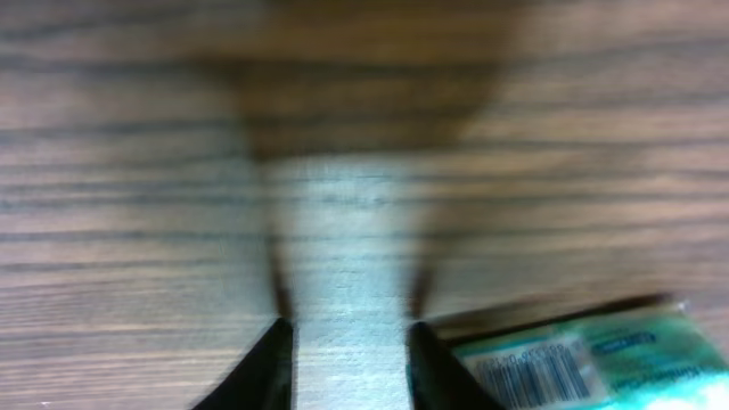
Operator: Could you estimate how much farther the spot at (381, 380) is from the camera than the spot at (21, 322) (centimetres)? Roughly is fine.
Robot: Along the depth axis, the spot at (381, 380) lies beyond the spot at (21, 322) by 3 cm.
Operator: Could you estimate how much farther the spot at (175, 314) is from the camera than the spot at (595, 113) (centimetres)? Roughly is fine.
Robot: Along the depth axis, the spot at (175, 314) lies beyond the spot at (595, 113) by 4 cm.
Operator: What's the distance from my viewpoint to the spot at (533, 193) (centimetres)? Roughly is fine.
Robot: The camera depth at the spot at (533, 193) is 7 cm.
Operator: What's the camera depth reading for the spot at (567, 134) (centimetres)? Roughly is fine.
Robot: Judging by eye, the spot at (567, 134) is 6 cm from the camera.
